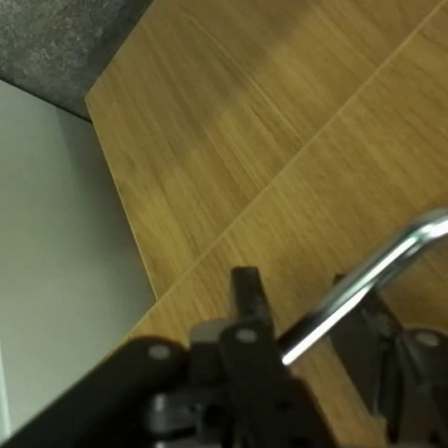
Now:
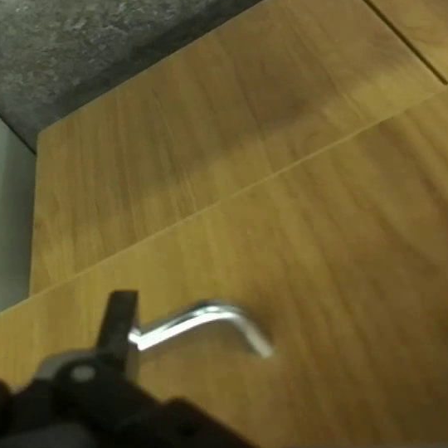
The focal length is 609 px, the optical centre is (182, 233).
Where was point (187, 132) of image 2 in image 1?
[232, 32]
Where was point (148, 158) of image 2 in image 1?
[202, 77]
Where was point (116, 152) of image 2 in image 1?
[168, 84]
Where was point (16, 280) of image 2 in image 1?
[126, 250]
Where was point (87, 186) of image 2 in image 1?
[153, 131]
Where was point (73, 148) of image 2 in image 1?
[124, 99]
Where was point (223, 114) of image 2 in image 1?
out of view
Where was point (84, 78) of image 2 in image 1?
[105, 25]
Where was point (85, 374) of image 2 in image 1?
on the gripper
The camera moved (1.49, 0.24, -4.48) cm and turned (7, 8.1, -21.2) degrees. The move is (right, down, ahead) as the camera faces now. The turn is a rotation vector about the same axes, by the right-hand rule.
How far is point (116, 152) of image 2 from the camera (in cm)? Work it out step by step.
Match in image 1: (168, 84)
Lens distortion: small
With the camera's turn undone = (168, 84) rotated by (-7, -8.1, 21.2) degrees = (125, 148)
Parallax in x = 125 − 116 = 9 px, too small to triangulate
Depth by eye ≈ 73.3 cm
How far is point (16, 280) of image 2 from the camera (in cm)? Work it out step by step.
Match in image 1: (126, 250)
Lens distortion: small
With the camera's turn undone = (126, 250) rotated by (-7, -8.1, 21.2) degrees = (22, 286)
Parallax in x = 22 − 16 = 6 px, too small to triangulate
Depth by eye ≈ 77.5 cm
